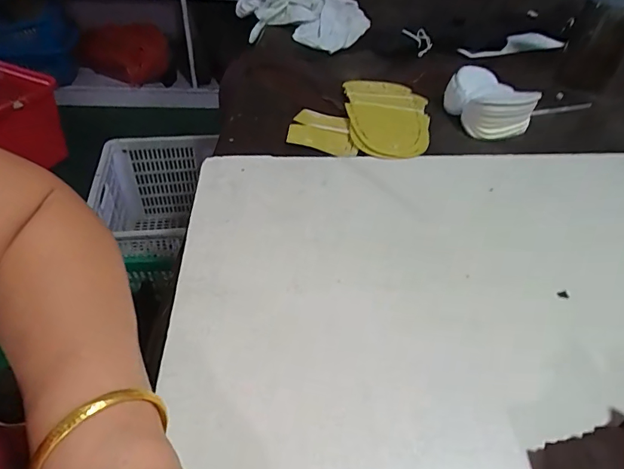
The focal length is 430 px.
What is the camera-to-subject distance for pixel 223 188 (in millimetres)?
432

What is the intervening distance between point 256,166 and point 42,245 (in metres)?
0.244

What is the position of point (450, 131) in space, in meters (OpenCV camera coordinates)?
(0.175, -0.131, 0.549)

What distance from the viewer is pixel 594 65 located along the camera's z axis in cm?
70.7

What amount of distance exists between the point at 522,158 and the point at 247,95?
36.5cm

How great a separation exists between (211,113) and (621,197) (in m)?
1.818

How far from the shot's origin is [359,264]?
36.2cm

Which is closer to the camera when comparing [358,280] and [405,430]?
[405,430]

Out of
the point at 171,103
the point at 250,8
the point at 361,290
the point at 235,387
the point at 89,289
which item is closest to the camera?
the point at 89,289

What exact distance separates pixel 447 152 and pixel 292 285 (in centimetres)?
27.5

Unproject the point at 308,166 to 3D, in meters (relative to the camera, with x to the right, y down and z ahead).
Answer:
(-0.004, -0.072, 0.461)

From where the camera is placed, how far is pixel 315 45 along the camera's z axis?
75.0 centimetres

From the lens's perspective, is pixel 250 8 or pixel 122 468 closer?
pixel 122 468

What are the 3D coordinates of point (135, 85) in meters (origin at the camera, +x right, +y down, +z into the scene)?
(-0.838, -0.708, 2.056)

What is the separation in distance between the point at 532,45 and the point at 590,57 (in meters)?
0.133

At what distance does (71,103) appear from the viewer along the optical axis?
2096mm

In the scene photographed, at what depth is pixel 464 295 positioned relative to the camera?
34.4 cm

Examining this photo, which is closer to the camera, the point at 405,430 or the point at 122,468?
the point at 122,468

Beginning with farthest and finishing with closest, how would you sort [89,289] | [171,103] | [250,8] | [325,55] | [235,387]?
[171,103] → [250,8] → [325,55] → [235,387] → [89,289]

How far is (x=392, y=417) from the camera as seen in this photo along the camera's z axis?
0.894 ft

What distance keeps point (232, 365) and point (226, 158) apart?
25.2cm

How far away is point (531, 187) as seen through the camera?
47.3cm

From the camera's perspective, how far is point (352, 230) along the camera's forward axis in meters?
0.395
